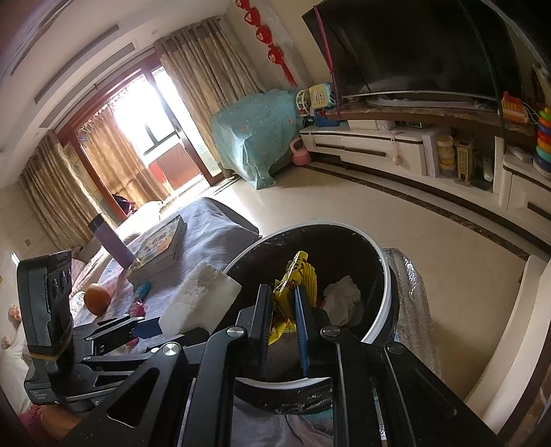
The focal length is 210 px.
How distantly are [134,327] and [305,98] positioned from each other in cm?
179.9

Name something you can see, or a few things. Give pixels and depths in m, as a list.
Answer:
- yellow snack wrapper (300, 275): 0.141 m
- purple bottle (110, 241): 0.502 m
- book (162, 248): 0.426 m

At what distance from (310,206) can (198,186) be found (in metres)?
2.390

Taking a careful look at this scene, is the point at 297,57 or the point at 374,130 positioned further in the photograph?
the point at 297,57

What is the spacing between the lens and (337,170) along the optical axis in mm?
1500

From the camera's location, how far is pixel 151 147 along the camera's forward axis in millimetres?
3014

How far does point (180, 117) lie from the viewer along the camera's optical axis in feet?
6.949

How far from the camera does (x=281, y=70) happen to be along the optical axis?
155.8 centimetres

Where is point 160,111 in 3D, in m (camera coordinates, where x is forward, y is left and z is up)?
(2.723, 2.011, 2.110)

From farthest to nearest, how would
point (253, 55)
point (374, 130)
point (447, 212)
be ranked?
point (253, 55) → point (374, 130) → point (447, 212)

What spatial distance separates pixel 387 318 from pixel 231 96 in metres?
2.738

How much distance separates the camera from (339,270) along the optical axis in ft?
0.926

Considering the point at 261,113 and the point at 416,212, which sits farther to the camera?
the point at 261,113

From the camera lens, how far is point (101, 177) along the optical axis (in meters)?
2.645

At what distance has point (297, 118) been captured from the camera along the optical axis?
1634mm

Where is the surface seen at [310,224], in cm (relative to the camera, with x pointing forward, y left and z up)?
(26.8, -4.0, 1.5)

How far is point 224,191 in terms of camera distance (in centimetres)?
227.2

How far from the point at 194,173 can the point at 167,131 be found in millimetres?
957
